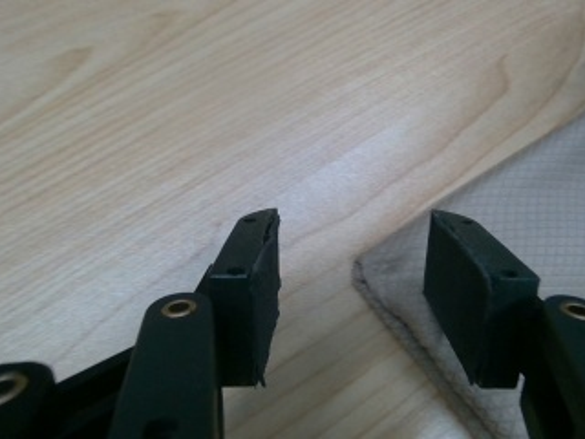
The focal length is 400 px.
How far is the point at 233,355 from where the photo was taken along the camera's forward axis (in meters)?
0.077

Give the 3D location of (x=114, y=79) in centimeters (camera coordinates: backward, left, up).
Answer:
(-15.1, 6.6, 5.2)

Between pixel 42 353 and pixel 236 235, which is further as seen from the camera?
pixel 42 353

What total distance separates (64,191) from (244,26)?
9.3 centimetres

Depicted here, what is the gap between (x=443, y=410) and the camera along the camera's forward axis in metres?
0.106

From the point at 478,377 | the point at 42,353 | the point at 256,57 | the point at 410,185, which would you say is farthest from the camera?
the point at 256,57

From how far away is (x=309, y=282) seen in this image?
121 millimetres

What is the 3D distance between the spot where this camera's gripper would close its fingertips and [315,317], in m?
0.023

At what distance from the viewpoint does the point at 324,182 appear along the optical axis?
134 millimetres

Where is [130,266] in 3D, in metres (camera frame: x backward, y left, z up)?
(-0.122, 0.049, -0.014)

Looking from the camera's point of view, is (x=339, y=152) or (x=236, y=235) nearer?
(x=236, y=235)

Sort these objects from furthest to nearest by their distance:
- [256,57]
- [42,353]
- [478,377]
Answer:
[256,57] → [42,353] → [478,377]

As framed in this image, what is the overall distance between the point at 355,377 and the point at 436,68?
0.120 meters

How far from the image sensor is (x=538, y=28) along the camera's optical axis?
0.164 meters

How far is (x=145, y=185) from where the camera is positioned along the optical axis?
133mm

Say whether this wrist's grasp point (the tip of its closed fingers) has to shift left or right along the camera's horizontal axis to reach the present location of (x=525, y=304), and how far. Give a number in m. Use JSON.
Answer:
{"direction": "right", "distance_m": 0.023}

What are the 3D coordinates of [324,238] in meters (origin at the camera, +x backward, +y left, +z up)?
(-0.126, -0.010, -0.006)

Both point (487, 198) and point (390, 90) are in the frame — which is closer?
point (487, 198)

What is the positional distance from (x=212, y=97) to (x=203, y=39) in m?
0.030

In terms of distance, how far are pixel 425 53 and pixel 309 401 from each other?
0.136 meters

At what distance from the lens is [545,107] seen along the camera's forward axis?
5.78 inches

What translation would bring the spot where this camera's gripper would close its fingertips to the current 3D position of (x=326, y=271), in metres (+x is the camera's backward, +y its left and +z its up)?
(-0.009, 0.005, -0.008)

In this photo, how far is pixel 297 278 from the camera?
12.1 centimetres

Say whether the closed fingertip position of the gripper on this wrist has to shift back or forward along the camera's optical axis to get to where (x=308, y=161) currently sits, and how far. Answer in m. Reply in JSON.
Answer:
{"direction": "forward", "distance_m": 0.024}

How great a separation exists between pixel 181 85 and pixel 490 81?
4.70 inches

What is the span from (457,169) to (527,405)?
0.089 m

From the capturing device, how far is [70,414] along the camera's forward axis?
0.204 feet
